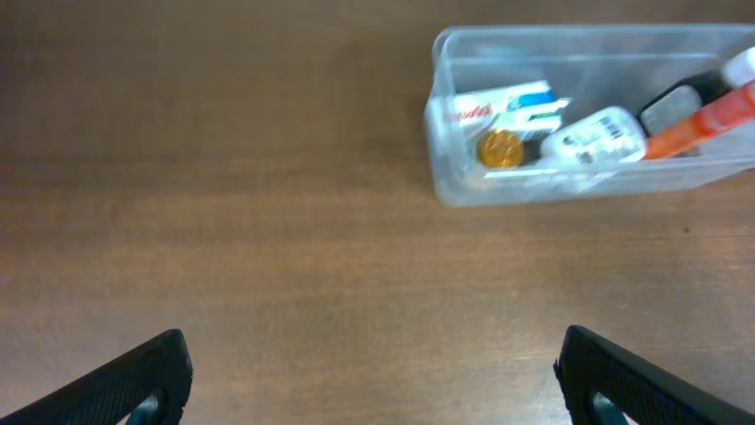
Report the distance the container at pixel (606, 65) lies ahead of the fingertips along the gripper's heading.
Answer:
33 centimetres.
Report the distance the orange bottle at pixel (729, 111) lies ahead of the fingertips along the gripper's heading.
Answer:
25 centimetres.
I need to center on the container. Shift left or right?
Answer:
Right.
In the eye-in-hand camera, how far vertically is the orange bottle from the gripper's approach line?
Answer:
Up 1 centimetre.
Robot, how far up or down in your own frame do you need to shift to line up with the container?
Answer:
Up 4 centimetres.
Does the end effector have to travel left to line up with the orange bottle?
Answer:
No.
